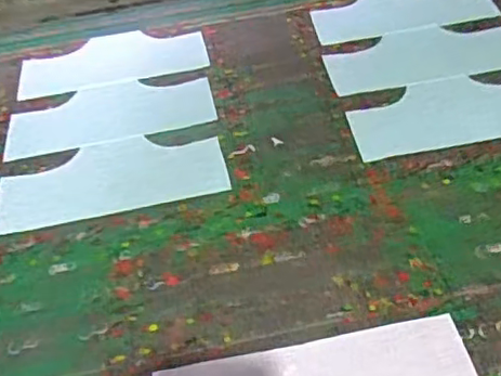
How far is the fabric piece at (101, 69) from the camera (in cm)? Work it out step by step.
Edge pixels: (20, 76), (204, 42)
True size ≈ 31.5 cm
Size in pixels = √((204 - 20)² + (76 - 42)²) = 187 px
Focal length ≈ 650 px
Depth = focal length × true size / size in pixels = 650 × 31.5 / 187 = 109.5 cm
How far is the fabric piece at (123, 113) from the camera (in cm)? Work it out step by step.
Edge pixels: (6, 134), (211, 95)
True size ≈ 31.6 cm
Size in pixels = √((211 - 6)² + (134 - 95)²) = 209 px
Depth = focal length × true size / size in pixels = 650 × 31.6 / 209 = 98.3 cm
